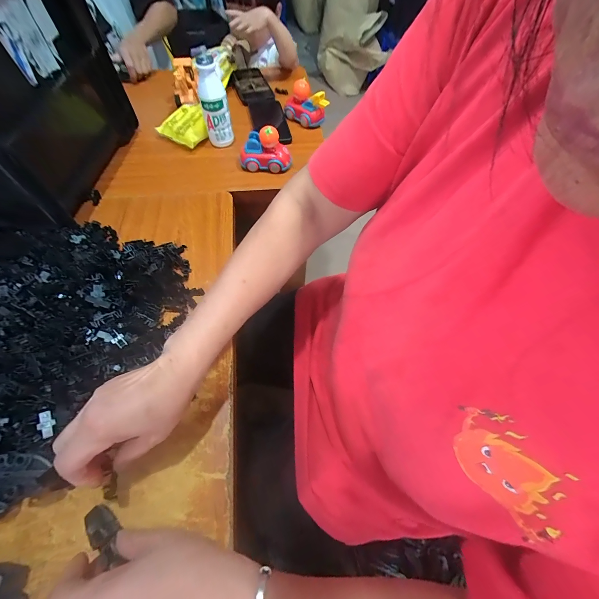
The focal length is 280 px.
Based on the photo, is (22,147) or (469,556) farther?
(22,147)

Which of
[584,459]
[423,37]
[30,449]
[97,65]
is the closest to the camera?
[584,459]

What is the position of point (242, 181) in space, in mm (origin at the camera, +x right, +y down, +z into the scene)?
(-112, -230, 546)

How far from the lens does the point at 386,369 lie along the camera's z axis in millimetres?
239

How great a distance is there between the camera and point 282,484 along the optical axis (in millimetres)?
453

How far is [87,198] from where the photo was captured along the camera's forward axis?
20.13 inches

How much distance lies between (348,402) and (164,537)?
20.5 cm

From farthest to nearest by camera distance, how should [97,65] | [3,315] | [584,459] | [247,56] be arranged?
[247,56] > [97,65] > [3,315] > [584,459]

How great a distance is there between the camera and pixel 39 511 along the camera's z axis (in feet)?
0.94

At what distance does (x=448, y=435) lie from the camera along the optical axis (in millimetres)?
190

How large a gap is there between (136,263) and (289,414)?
352 mm

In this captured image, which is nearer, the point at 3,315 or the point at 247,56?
the point at 3,315

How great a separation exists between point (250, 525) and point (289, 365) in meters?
0.25

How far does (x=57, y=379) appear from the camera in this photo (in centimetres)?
31.1

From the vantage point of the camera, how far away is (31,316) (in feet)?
1.06

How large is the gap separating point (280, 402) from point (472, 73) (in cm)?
49.0

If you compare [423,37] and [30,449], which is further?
[30,449]

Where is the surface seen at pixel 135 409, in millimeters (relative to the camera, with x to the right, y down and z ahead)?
(-144, 97, 246)

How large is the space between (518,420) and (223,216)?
18.80 inches

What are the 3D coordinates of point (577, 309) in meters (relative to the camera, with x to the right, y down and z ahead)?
(0.140, 0.005, 0.141)

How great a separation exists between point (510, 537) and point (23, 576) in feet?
1.36

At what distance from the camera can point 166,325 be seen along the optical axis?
0.39 meters

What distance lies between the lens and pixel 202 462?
310mm
